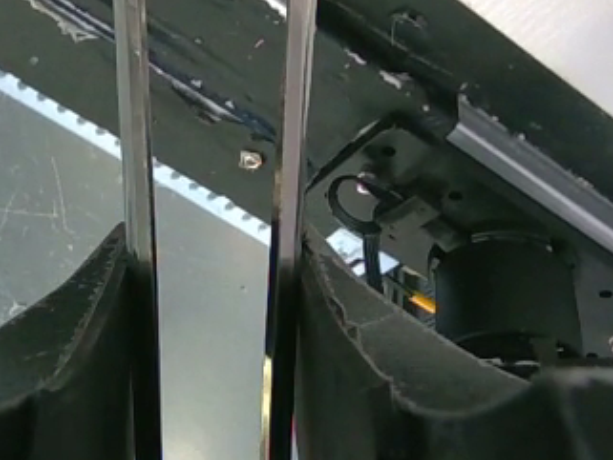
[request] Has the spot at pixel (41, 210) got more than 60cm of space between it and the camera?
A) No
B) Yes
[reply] A
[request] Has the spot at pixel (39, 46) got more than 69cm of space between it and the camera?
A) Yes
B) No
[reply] B
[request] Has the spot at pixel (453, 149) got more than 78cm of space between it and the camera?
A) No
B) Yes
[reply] A
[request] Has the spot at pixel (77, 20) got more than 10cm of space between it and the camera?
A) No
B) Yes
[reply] B
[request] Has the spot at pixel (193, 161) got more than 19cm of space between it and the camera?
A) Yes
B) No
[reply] A
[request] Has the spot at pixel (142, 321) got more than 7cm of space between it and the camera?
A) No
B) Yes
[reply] B
